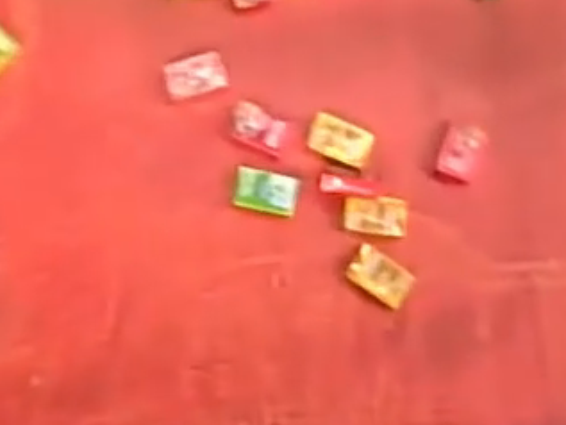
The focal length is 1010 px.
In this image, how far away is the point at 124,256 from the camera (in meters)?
0.430

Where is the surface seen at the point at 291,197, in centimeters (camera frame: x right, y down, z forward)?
(0.4, -0.6, 43.5)

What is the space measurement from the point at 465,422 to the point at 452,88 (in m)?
0.147

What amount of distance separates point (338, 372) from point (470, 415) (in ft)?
0.195

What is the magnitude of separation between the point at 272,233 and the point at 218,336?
50 millimetres

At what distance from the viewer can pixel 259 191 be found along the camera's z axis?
435 millimetres

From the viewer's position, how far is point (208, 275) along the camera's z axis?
1.418 feet

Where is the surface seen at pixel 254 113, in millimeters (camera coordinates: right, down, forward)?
(-12, -43, 440)

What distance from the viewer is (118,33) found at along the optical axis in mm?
442

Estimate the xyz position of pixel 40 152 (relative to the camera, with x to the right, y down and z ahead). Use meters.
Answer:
(-0.104, -0.026, 0.433)

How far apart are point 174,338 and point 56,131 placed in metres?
0.102

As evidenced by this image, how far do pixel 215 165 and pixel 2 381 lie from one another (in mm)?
127

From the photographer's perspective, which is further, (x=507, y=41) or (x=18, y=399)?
(x=507, y=41)

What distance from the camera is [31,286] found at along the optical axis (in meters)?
0.426

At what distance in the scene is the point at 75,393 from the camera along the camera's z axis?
0.421 metres

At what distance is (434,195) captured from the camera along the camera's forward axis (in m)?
0.444

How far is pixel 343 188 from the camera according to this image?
437 millimetres

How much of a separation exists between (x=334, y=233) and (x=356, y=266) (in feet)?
0.057

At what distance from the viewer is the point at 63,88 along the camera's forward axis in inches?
17.22

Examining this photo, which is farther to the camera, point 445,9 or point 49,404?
point 445,9
